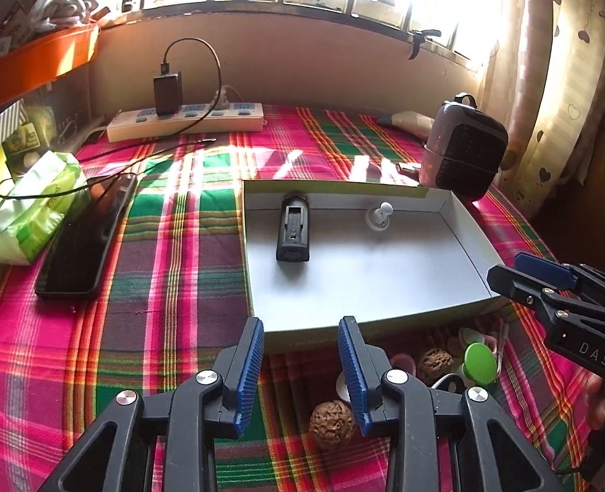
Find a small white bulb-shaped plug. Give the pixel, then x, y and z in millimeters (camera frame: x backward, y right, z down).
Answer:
[381, 215], at (-255, 75, -29)

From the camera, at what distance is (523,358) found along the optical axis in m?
0.186

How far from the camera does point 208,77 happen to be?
1.465 ft

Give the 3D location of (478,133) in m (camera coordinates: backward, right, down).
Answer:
(-0.271, 0.219, -0.142)

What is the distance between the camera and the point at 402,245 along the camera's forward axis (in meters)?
0.259

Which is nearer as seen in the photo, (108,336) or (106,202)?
(108,336)

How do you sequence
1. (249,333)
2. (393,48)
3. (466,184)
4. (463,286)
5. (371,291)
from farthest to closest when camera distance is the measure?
(393,48) → (466,184) → (463,286) → (371,291) → (249,333)

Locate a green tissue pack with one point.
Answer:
(34, 211)

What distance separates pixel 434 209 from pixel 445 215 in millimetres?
16

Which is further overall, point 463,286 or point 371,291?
point 463,286

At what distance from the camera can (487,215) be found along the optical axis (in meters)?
0.348

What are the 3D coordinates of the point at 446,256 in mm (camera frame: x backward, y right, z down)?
(-261, 152, 10)

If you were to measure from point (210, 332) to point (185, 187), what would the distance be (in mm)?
171

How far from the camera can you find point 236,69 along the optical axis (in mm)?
451

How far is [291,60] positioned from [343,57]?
4.31 inches

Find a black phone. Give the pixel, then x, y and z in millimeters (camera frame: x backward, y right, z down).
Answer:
[87,237], at (-198, -199, -10)

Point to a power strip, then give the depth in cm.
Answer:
(185,124), 35.3 cm

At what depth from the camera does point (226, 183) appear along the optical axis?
285mm

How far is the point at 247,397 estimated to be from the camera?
0.077 m

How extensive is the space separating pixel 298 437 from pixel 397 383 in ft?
0.326

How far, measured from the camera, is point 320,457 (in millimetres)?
126

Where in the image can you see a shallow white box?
(367, 291)
